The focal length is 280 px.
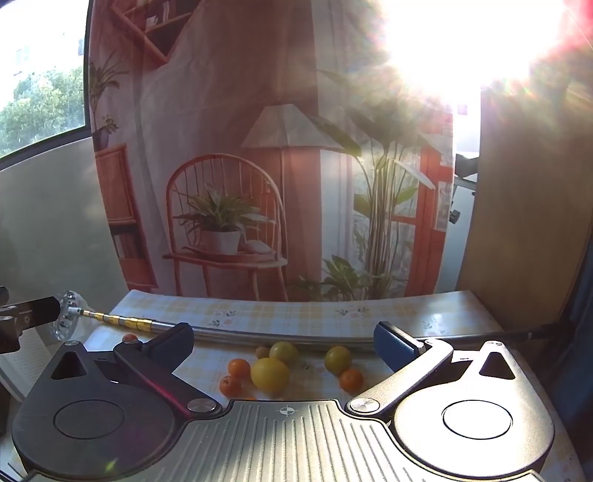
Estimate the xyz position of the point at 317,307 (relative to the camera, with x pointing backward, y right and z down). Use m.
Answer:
(-0.608, 0.073, 0.104)

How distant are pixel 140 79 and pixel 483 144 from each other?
101.0 cm

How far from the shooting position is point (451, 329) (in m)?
0.486

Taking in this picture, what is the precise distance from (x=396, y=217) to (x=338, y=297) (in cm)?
32.9

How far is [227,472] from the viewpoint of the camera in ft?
0.128

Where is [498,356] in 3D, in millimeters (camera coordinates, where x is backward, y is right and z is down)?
(-69, 73, 33)

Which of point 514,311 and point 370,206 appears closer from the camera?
point 514,311

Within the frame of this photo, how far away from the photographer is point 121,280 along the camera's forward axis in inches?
49.39

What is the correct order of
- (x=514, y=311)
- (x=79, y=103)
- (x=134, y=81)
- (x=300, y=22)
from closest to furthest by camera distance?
1. (x=514, y=311)
2. (x=300, y=22)
3. (x=134, y=81)
4. (x=79, y=103)

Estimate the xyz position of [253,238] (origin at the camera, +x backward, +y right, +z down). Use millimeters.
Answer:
(-878, -99, -67)

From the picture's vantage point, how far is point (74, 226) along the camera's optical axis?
1.043 metres

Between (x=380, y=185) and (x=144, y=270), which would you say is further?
(x=144, y=270)

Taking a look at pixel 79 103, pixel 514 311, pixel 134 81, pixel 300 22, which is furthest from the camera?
pixel 79 103

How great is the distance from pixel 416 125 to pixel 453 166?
0.512 feet

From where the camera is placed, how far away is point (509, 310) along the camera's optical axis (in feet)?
1.615

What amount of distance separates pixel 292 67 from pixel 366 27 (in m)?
0.239

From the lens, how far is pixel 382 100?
1.999ft

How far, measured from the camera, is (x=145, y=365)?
2.87 inches

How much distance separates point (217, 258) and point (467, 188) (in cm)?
92.8

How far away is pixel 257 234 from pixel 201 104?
0.447 metres

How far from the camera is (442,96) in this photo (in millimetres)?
561

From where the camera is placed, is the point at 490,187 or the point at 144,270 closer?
the point at 490,187

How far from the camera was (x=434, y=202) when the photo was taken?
0.699 m
